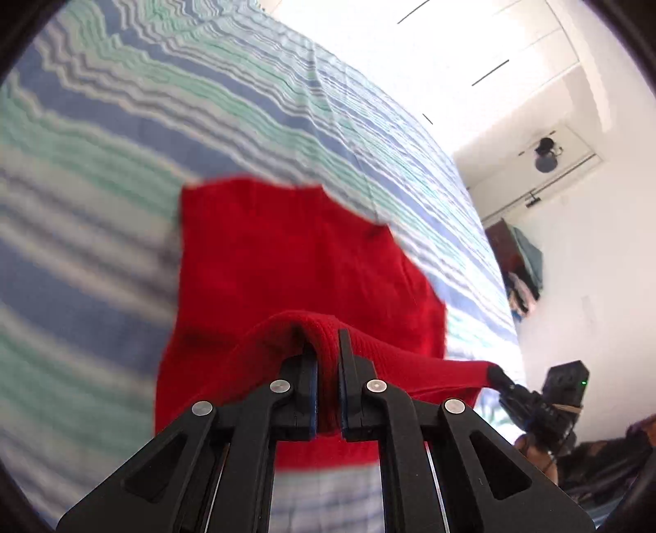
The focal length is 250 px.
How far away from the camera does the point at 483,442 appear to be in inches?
1.89

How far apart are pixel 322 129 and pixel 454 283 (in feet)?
1.45

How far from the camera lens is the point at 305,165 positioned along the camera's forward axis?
14.55 inches

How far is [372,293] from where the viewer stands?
12.73 inches

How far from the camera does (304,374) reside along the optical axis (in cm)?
8.4

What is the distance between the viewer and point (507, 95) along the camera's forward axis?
1415 mm

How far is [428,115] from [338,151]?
6.378 ft

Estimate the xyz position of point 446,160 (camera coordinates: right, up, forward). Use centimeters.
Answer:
(68.6, 62.2, 120.8)

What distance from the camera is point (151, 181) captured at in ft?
0.67

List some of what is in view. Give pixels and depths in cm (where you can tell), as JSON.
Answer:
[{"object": "small red knit garment", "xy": [287, 254], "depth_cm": 27.4}, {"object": "striped bed cover", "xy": [123, 135]}]

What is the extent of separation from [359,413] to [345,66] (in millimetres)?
1299

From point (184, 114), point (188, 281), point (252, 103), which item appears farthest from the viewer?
point (252, 103)

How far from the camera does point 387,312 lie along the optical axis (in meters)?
0.32

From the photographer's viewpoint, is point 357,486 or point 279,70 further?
point 279,70

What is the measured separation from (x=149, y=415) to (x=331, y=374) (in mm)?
153

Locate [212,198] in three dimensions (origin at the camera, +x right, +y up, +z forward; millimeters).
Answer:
(-115, 76, 239)

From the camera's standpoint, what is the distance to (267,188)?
0.967 feet

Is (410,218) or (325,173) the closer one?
(325,173)
